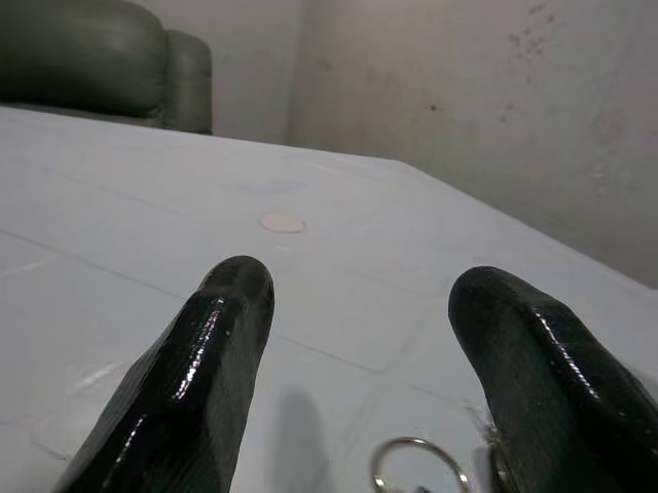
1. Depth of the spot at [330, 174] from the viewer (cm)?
Its depth is about 70.7 cm.
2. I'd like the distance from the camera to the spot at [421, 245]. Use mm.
Around 454 mm.
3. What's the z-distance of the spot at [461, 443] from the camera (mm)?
Estimated at 209 mm.
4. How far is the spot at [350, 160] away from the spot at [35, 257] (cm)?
60.1 cm
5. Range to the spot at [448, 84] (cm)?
91.0 cm.
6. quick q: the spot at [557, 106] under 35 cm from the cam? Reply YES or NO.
NO.
